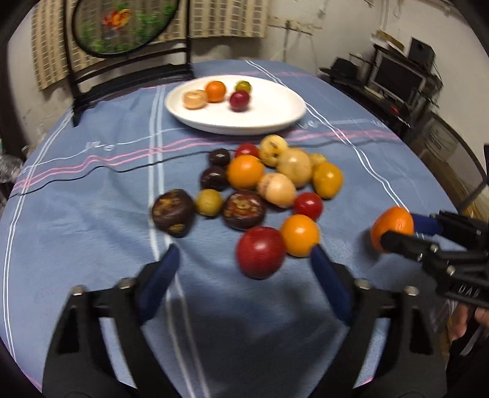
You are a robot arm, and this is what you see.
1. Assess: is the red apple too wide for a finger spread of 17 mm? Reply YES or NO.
YES
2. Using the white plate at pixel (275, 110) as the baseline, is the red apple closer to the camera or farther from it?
closer
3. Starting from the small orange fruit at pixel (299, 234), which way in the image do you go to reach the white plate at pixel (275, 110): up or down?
up
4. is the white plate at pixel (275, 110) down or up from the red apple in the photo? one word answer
up
